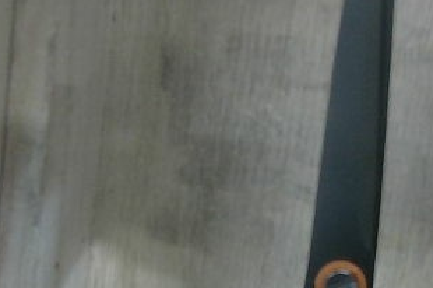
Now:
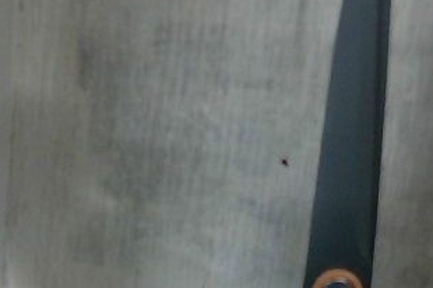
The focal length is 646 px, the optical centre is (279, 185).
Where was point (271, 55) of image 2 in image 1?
[328, 61]
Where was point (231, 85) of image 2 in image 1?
[292, 88]
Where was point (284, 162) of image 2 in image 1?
hidden
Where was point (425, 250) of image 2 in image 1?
out of view
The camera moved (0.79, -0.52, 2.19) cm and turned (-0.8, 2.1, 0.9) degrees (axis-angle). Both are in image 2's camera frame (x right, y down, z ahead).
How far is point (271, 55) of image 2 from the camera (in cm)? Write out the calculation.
Same point in image 1: (328, 61)
Lens distortion: small
Corrected for the turn = (328, 61) rotated by (0.8, -2.1, -0.9) degrees = (302, 51)
Disparity in x = 302 − 271 = 31 px
Pixels from centre = 302 − 279 = 23 px
Depth = (focal length × move right − pixels from centre × move ahead) / disparity = (646 × 0.79 − 23 × 2.19) / 31 = (510.34 − 50.37) / 31 = 459.97 / 31 = 14.8 cm
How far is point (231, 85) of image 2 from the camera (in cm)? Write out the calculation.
Same point in image 1: (292, 88)
Lens distortion: small
Corrected for the turn = (292, 88) rotated by (0.8, -2.1, -0.9) degrees = (267, 79)
Disparity in x = 267 − 231 = 36 px
Pixels from centre = 267 − 279 = -12 px
Depth = (focal length × move right − pixels from centre × move ahead) / disparity = (646 × 0.79 − (-12) × 2.19) / 36 = (510.34 − (-26.28)) / 36 = 536.62 / 36 = 14.9 cm
